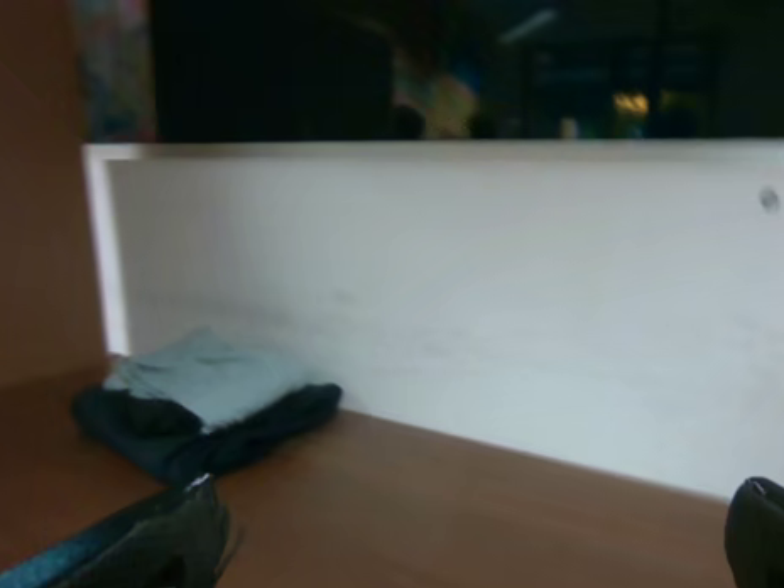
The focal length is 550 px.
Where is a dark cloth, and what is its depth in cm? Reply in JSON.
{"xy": [144, 428], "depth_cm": 64.4}
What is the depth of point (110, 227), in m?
0.991
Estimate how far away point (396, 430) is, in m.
0.759
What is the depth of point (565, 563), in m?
0.499
